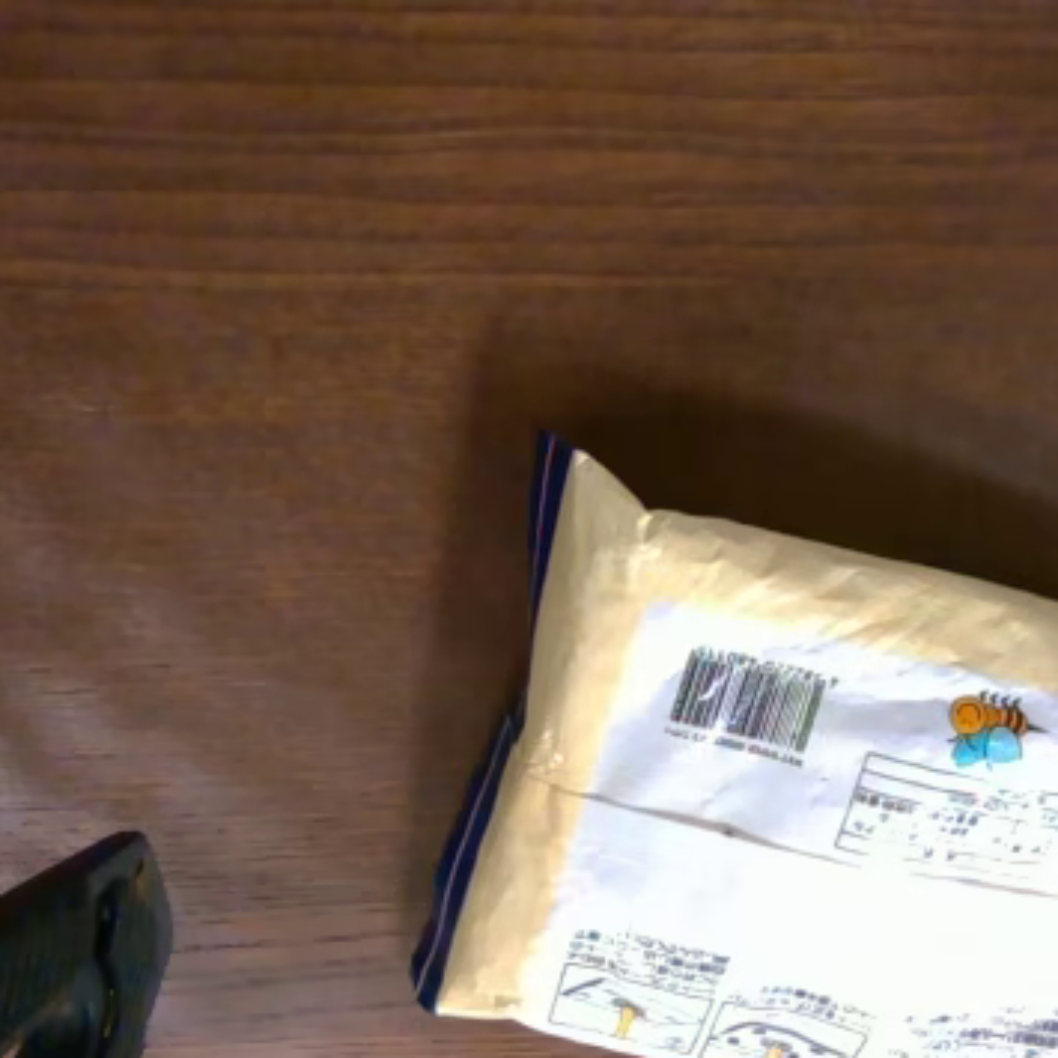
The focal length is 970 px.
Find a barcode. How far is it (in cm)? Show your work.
Location: (749, 698)
Opposite edges: (679, 680), (815, 715)
Size in pixels = sqrt((815 - 679)^2 + (715 - 680)^2) = 140 px
Physical size: about 2.5 cm
Distance = focal length * physical size / size in pixels = 970 * 2.5 / 140 = 17.3 cm
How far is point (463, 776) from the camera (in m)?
0.212
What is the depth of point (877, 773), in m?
0.175
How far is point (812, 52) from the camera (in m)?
0.169
